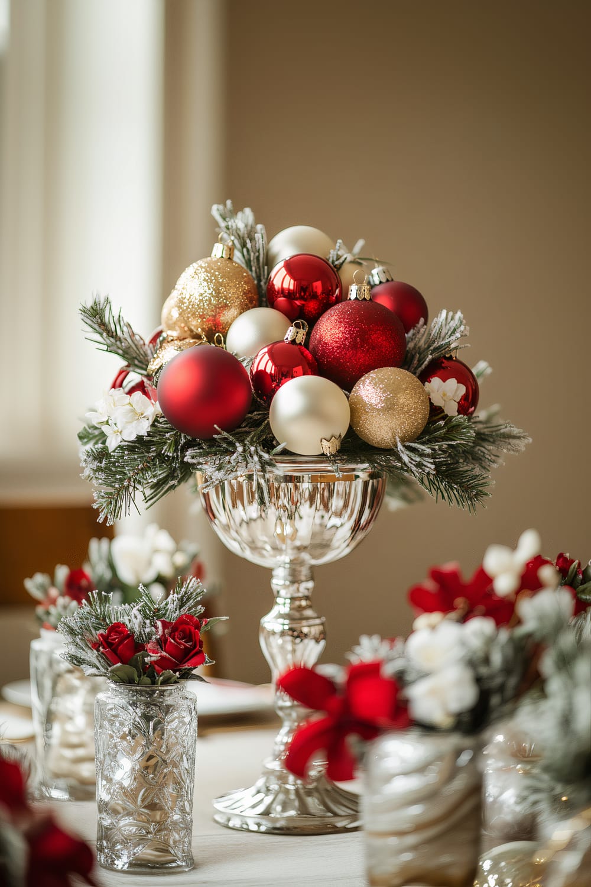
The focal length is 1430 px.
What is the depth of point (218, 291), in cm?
105.2
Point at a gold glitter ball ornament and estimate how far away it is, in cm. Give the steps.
Pixel: (209, 296)
Edges: (168, 334), (241, 265)
Size in the image = √((241 - 168)² + (334 - 265)²) = 100 px
Physical size ≈ 7.4 cm
Depth = focal length × physical size / size in the image = 1430 × 7.4 / 100 = 105.8 cm
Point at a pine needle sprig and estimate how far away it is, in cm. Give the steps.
Pixel: (246, 241)
Edges: (226, 200), (266, 303)
Size in the image = √((266 - 226)² + (303 - 200)²) = 110 px
Physical size ≈ 8.6 cm
Depth = focal length × physical size / size in the image = 1430 × 8.6 / 110 = 111.8 cm
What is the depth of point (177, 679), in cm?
93.2
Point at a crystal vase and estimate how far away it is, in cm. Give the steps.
Pixel: (292, 622)
Edges: (286, 833), (296, 460)
Size in the image = √((296 - 286)² + (833 - 460)²) = 373 px
Physical size ≈ 26.9 cm
Depth = focal length × physical size / size in the image = 1430 × 26.9 / 373 = 103.1 cm
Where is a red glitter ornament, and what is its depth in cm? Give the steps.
Pixel: (357, 339)
Edges: (319, 371), (390, 311)
Size in the image = √((390 - 319)² + (371 - 311)²) = 93 px
Physical size ≈ 6.6 cm
Depth = focal length × physical size / size in the image = 1430 × 6.6 / 93 = 101.5 cm
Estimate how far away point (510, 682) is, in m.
0.757
